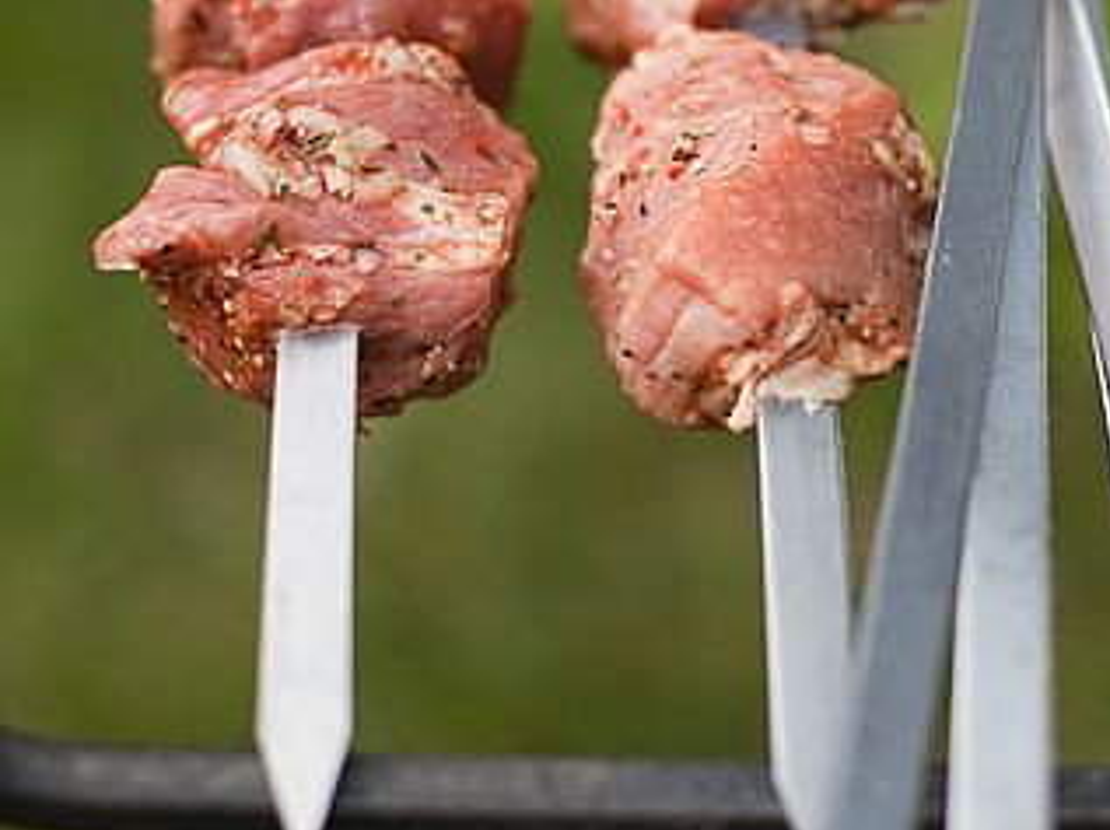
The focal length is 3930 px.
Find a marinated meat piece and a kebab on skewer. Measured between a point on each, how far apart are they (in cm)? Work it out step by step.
Marinated meat piece: pixel (334, 218), depth ≈ 51.0 cm
Kebab on skewer: pixel (351, 1), depth ≈ 55.4 cm
Offset in the image plane ≈ 3.1 cm
Depth offset = 55.4 − 51.0 = 4.4 cm
Distance = √(offset in the image plane² + depth offset²) = √(3.1² + 4.4²) = 5.4 cm
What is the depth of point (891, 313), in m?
0.510
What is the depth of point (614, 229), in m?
0.518
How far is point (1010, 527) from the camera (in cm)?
46.2
